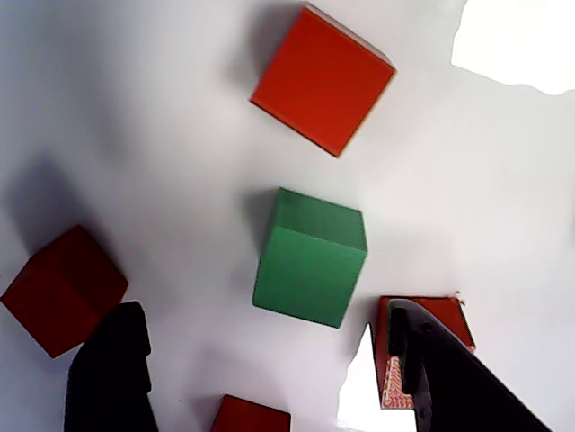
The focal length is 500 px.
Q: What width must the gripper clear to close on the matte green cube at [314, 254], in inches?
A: 0.8 inches
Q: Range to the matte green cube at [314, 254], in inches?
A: 4.1 inches
